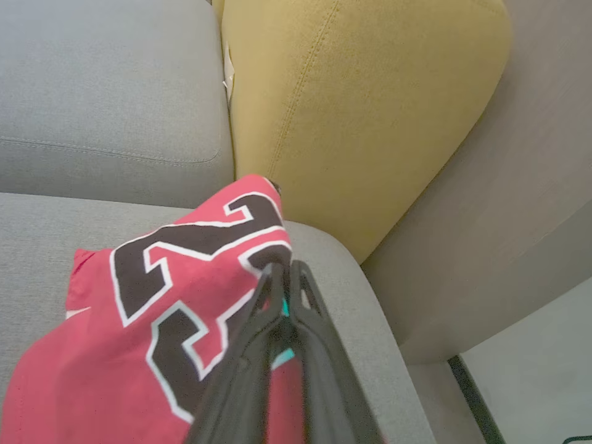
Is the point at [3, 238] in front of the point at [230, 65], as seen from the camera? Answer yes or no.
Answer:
yes
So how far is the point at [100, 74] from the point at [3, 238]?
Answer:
42.3 cm or so.
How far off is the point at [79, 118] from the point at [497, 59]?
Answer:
Just about 58.2 cm.
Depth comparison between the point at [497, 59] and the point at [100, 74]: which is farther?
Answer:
Looks like the point at [100, 74].
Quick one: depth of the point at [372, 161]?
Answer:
44.7 cm, roughly.
